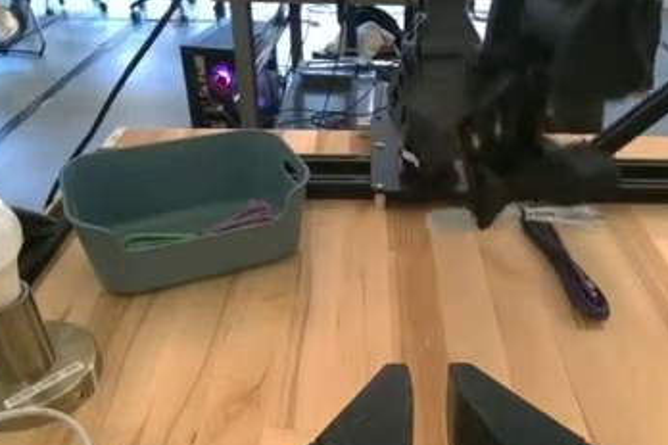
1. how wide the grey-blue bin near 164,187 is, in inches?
7.5 in
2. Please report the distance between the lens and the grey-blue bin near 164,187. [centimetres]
62.0 cm
